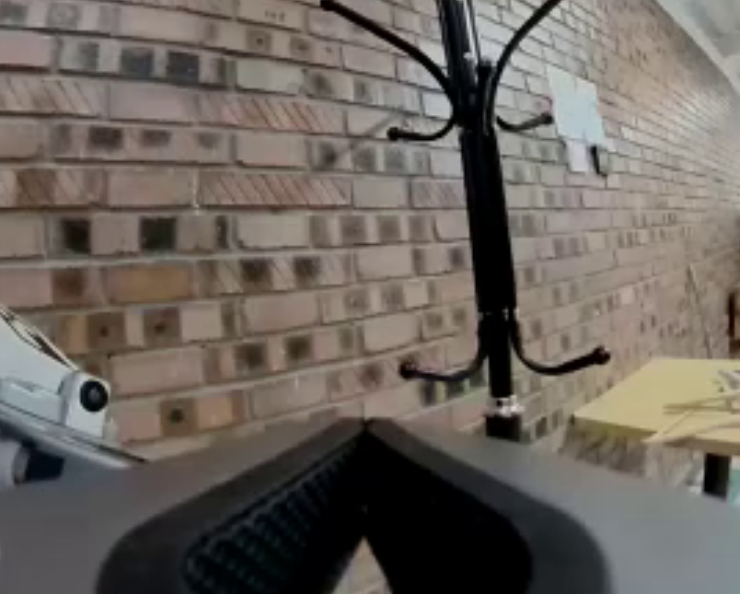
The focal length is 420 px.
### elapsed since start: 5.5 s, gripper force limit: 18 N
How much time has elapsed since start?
5.5 s have elapsed since start.

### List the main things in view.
Coat stand, wall, table, white equipment, pale sheets on wall, gripper

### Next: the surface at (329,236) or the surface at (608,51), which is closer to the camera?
The surface at (329,236).

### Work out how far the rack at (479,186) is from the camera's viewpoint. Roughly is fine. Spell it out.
Fifty-one centimetres.

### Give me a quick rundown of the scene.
The gripper is pointed toward a patterned brick wall with a black coat stand in front of it. A yellow-topped table with some thin light-coloured pieces on it is at the right, and a white piece of equipment with a black round part is at the left. Some pale sheets are fixed to the wall further back.

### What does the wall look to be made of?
Brick, with mortar joints

